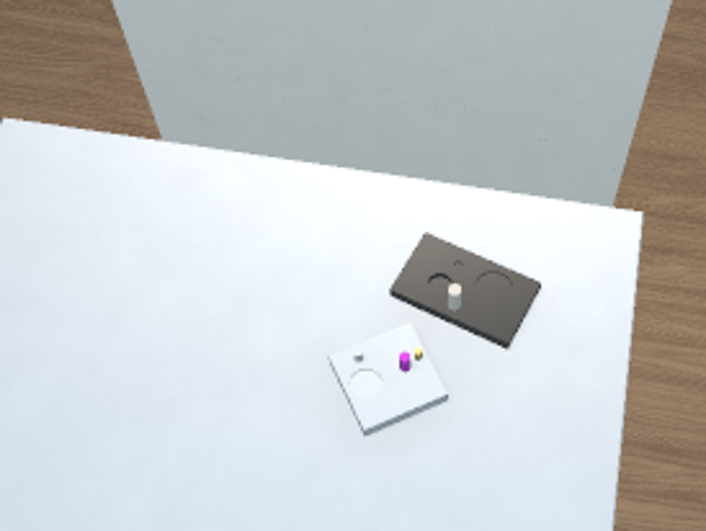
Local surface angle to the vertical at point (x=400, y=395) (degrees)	89
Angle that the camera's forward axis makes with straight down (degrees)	31
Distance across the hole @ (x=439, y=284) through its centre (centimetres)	3.0
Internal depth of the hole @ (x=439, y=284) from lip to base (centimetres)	1.0
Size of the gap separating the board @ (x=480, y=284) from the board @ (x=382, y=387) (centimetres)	2.9
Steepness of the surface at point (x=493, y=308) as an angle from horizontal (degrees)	6
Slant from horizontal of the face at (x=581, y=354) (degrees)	0
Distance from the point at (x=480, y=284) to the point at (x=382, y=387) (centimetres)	17.8
